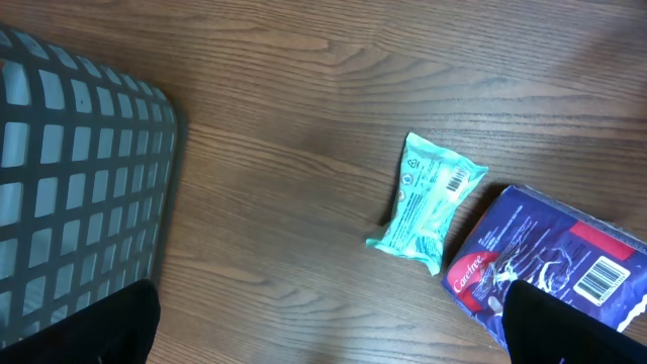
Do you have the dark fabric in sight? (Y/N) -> N
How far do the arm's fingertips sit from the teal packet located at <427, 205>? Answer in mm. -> From the end effector fingertips to the teal packet located at <427, 205> it is 256 millimeters.
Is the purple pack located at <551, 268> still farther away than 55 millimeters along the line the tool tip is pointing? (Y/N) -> Y
